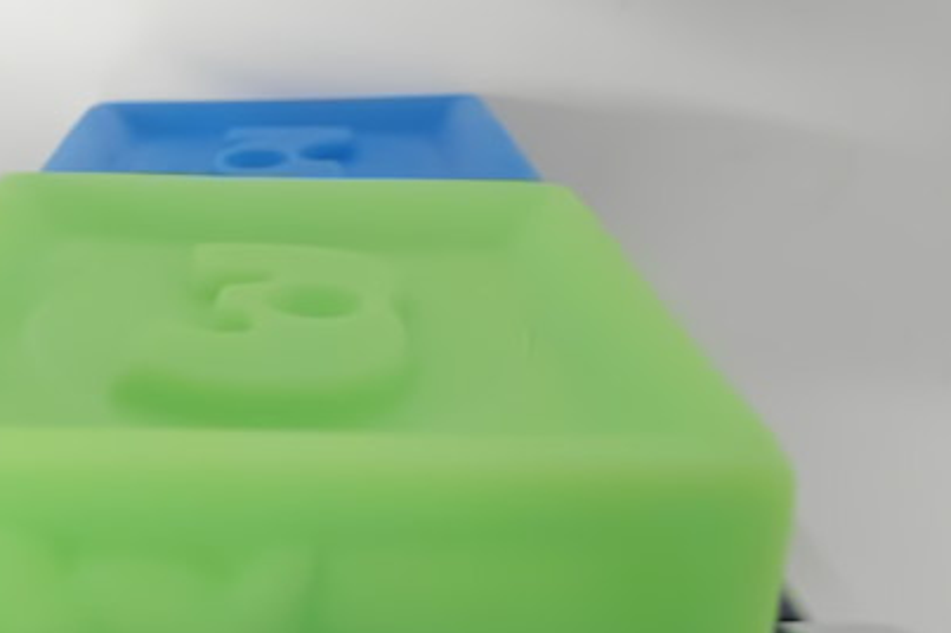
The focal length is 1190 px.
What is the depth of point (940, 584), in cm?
18.4
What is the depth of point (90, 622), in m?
0.075
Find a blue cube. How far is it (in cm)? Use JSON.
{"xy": [418, 135], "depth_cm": 15.3}
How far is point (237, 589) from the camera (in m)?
0.074
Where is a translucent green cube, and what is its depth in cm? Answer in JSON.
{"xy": [199, 485], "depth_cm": 7.2}
